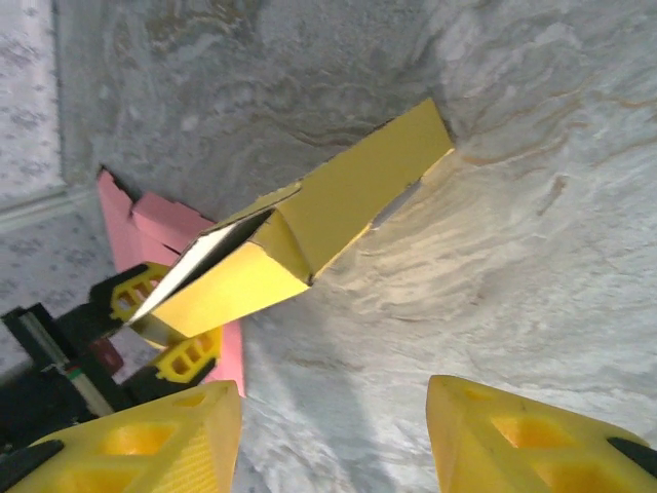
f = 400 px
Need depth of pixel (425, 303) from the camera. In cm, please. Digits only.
28.3
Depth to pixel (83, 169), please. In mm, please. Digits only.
629
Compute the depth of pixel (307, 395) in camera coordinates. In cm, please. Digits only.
44.6
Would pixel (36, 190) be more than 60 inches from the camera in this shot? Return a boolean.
False
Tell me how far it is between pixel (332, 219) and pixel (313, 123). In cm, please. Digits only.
15.7
